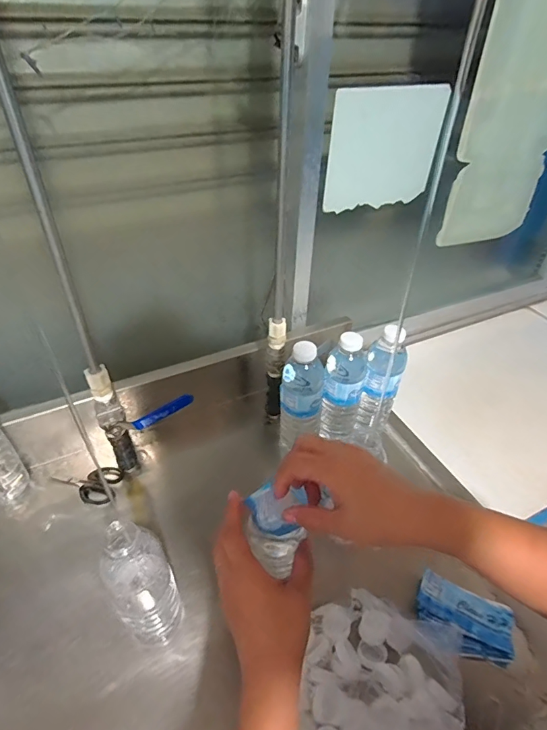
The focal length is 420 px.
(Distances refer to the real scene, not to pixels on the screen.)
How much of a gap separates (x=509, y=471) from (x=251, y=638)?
0.57 m

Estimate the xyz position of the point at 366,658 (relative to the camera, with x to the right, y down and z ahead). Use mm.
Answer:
(104, 325, 463)

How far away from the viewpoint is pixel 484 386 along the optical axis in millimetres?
861

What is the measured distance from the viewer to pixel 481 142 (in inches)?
29.02

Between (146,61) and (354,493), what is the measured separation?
2.356ft

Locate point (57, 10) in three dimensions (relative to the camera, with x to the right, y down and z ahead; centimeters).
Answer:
(-29.9, -49.2, 59.5)

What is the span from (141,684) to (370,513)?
0.34m

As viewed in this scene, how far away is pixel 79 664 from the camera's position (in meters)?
0.47

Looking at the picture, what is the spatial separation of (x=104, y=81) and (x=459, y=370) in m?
0.82

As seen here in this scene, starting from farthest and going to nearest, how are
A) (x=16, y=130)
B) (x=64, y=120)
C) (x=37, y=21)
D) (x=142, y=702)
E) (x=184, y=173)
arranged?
(x=184, y=173) → (x=64, y=120) → (x=37, y=21) → (x=142, y=702) → (x=16, y=130)

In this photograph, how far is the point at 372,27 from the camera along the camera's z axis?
80.5 centimetres

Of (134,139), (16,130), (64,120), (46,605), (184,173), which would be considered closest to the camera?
(16,130)

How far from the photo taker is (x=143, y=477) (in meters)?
0.65

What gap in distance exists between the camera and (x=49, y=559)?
553 mm

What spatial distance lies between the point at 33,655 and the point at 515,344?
3.374 ft

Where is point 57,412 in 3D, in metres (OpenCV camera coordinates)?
(-0.315, 0.069, 0.619)

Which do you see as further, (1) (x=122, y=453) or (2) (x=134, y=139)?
(2) (x=134, y=139)

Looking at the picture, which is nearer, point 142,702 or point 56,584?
point 142,702

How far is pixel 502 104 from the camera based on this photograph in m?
0.71

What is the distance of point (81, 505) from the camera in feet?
1.97

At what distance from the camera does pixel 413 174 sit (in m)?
0.70

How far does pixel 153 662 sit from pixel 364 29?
106.9 cm

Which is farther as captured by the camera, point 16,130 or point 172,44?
point 172,44
